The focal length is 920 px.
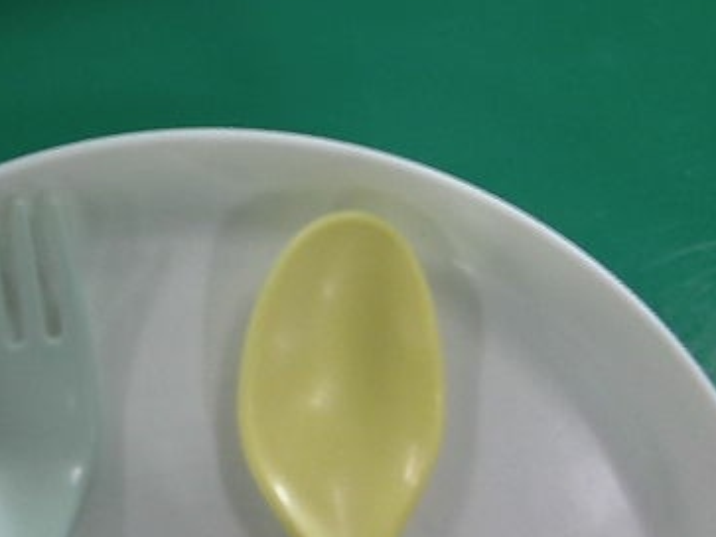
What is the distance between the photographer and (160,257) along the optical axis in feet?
0.496

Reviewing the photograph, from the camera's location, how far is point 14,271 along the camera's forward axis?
0.143 metres

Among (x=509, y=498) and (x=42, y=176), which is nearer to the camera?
(x=42, y=176)

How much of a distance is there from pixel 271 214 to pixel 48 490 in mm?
58

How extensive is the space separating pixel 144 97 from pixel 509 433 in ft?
0.275

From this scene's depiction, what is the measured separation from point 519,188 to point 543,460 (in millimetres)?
46

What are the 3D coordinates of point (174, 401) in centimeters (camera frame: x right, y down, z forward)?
(-3.1, 2.2, 15.4)

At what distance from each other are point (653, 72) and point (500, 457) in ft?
0.234

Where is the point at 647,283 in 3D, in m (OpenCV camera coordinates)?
(0.050, 0.002, 0.165)

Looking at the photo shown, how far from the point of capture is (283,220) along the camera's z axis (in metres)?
0.152

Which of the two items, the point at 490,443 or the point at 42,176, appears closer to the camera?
the point at 42,176

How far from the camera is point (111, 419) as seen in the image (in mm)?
152

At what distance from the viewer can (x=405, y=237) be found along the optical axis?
15.3 cm

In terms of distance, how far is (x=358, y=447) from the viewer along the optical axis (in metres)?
0.148

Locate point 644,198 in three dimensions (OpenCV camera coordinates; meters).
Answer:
(0.049, -0.012, 0.164)

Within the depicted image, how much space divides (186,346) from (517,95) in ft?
0.233

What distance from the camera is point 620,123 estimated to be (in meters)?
0.162

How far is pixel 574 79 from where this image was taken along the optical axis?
0.160m

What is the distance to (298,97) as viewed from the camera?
0.509 ft

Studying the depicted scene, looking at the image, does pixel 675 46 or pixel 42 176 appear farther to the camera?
pixel 675 46

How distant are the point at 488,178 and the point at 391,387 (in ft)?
0.132
